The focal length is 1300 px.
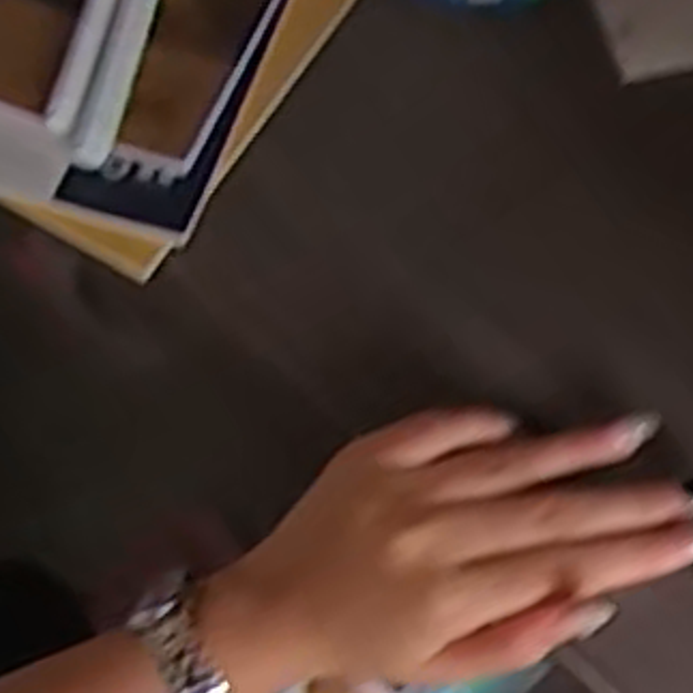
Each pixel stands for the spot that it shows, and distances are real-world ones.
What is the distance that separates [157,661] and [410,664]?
3.50 inches

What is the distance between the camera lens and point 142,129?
473mm

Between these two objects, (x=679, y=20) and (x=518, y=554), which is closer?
(x=518, y=554)

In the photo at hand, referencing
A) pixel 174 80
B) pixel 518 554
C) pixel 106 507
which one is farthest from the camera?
pixel 106 507

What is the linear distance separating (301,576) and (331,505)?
27 millimetres

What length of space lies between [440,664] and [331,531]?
55 millimetres

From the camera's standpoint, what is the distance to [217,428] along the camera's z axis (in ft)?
3.496

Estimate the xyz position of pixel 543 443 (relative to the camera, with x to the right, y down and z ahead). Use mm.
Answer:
(64, 32, 427)

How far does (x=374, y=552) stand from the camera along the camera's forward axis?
408mm

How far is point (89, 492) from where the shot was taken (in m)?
1.070

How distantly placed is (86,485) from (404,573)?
70.8 centimetres

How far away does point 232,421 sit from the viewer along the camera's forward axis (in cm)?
106.1

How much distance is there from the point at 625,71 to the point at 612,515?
0.595 feet

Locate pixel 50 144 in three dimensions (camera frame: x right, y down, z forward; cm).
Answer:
(-10.7, -7.3, 47.0)

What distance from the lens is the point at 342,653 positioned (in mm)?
435

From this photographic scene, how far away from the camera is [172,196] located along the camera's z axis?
0.471 metres

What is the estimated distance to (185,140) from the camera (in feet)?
1.537

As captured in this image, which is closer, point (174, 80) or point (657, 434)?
point (657, 434)

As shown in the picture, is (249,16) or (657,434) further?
(249,16)

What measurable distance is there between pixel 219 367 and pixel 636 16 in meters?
0.592

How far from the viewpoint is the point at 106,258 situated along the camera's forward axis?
0.461 meters

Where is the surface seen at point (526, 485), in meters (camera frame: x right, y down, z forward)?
(0.058, 0.045, 0.418)

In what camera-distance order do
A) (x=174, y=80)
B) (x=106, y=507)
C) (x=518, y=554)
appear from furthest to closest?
(x=106, y=507)
(x=174, y=80)
(x=518, y=554)
